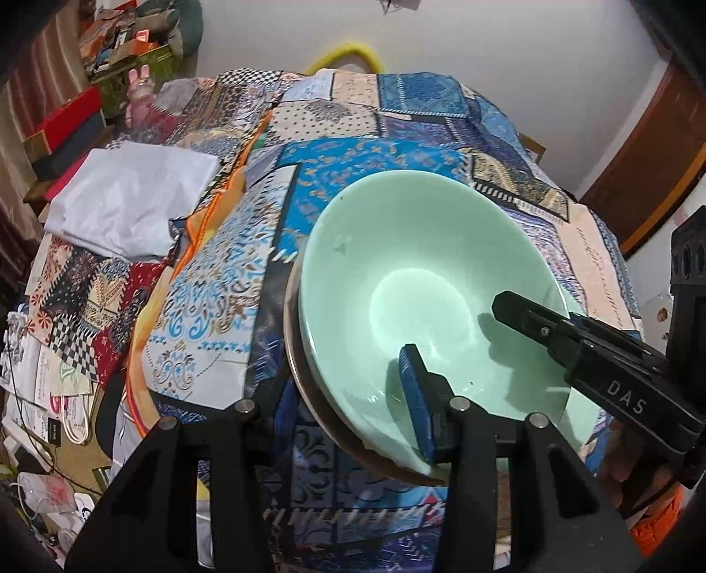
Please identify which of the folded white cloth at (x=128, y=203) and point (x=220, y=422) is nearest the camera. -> point (x=220, y=422)
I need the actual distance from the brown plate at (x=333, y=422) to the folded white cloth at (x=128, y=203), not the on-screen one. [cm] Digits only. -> 60.1
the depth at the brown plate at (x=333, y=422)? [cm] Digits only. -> 8.5
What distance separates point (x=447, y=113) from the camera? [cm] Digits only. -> 61.6
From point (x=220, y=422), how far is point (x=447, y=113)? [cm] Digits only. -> 81.6
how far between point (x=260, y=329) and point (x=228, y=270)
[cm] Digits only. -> 6.8
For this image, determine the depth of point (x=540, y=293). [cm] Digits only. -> 13.7
